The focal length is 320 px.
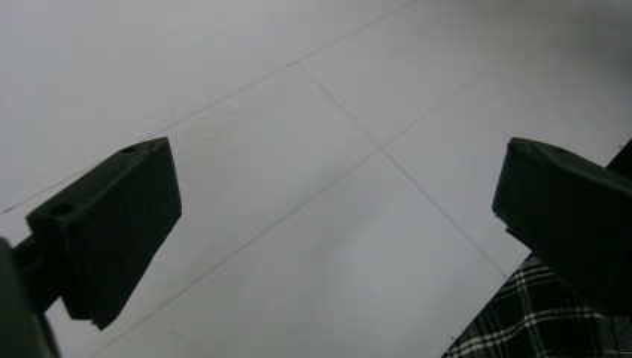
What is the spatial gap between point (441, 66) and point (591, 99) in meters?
0.125

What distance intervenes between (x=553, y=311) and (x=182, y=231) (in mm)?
209

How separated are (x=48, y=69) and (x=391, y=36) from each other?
25.2 cm

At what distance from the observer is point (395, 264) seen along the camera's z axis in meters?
0.184

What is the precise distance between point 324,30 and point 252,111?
0.099 m

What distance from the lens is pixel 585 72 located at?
27.4cm

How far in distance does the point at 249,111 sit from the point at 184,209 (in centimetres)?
7.9

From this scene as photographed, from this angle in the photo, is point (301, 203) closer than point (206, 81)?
Yes

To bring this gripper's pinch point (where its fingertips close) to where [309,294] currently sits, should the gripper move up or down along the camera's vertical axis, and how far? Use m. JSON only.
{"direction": "down", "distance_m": 0.066}

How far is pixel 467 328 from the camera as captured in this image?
0.565 ft

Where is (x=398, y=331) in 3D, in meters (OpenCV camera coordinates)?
(0.043, 0.079, 0.168)

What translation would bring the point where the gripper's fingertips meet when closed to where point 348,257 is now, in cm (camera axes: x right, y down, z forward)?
(1.3, 4.9, 7.5)

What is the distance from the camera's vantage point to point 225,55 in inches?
9.40

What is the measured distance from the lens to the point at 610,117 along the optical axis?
0.254m

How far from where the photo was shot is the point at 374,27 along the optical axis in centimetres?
26.9

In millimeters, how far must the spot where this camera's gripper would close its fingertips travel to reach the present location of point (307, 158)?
101

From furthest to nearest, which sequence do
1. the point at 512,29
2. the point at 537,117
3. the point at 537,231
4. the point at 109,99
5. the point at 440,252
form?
the point at 512,29 > the point at 537,117 > the point at 109,99 > the point at 440,252 > the point at 537,231

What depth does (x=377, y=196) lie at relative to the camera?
20.2 centimetres

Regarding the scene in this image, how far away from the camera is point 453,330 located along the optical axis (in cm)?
17.1

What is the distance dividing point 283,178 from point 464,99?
15.2 centimetres

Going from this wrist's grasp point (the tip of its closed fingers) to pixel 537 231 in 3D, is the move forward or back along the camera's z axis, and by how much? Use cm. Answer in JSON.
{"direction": "back", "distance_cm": 3.2}

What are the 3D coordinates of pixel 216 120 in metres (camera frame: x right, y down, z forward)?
(-0.066, -0.039, 0.213)

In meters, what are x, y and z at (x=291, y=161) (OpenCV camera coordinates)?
(-0.016, -0.011, 0.206)

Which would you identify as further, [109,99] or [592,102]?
[592,102]

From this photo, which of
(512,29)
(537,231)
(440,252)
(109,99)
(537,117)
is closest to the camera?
(537,231)

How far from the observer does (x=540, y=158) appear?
2.85 inches

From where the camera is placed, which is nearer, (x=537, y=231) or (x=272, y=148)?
(x=537, y=231)
